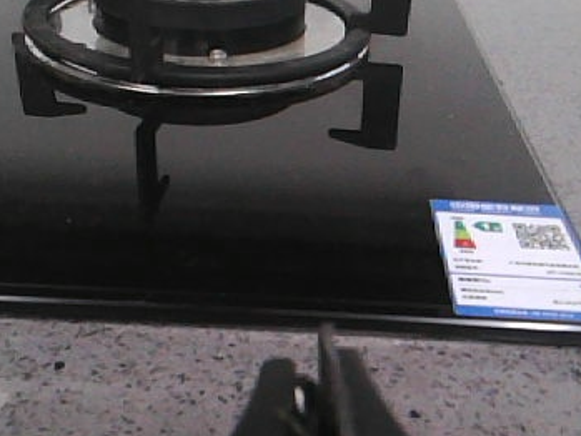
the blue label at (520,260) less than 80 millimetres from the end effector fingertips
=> Nope.
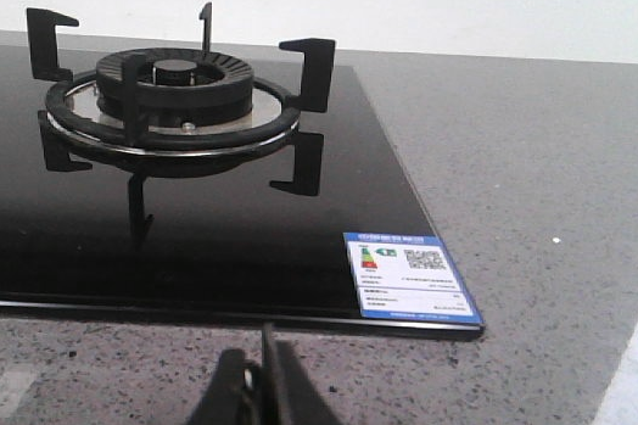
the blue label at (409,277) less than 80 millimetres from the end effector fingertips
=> Nope.
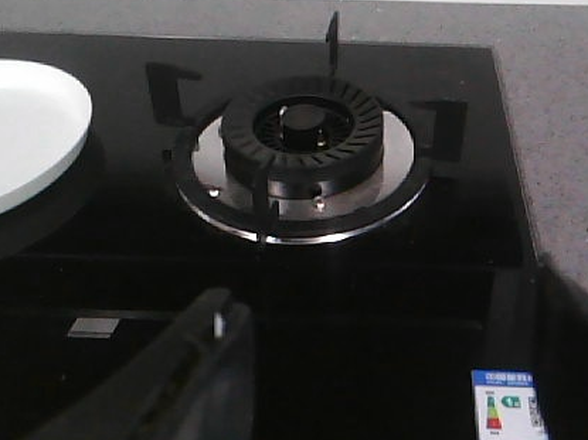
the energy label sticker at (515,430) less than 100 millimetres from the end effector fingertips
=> Nope.
